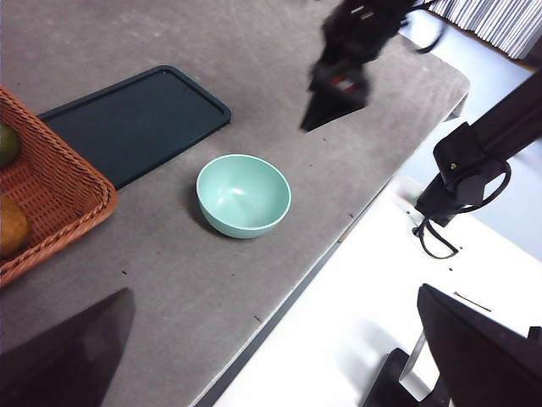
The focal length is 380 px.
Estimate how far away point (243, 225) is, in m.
0.517
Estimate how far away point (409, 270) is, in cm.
54.2
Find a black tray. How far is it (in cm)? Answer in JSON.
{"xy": [135, 123], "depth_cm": 57.6}
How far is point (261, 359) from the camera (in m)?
0.421
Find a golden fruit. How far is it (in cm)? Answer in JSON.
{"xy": [11, 225], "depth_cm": 38.1}
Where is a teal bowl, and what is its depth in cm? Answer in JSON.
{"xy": [243, 194], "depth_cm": 53.8}
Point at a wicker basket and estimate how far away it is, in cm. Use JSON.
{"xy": [52, 194], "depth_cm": 46.4}
